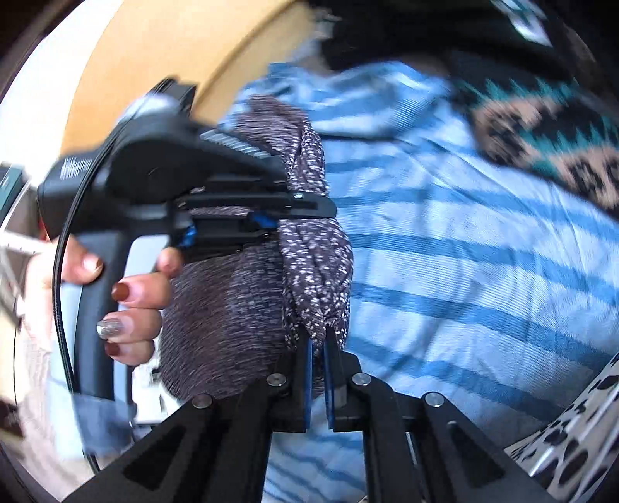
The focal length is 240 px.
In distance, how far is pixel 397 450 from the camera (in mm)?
42

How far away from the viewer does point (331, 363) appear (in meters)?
0.086

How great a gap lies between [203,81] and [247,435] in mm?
566

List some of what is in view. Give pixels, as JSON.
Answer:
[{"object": "tan wooden tabletop", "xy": [155, 58]}, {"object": "teal-and-tan patterned knit", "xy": [542, 128]}, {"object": "blue-and-white striped cotton garment", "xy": [464, 248]}]

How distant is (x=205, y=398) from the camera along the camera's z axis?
0.062 metres

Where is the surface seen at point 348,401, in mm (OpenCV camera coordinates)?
(13, 44, 68)

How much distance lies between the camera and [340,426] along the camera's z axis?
0.062 m

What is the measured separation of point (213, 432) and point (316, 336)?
0.062 m

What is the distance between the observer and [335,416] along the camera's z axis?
0.203ft

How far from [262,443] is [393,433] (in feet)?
0.112

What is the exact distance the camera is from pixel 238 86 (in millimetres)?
384

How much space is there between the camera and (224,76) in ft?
1.154

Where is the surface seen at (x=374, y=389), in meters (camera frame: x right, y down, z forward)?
(0.021, 0.041, 0.068)

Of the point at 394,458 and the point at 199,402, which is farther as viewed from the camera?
the point at 199,402

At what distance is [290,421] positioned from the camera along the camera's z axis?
61 mm

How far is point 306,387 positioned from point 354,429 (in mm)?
22
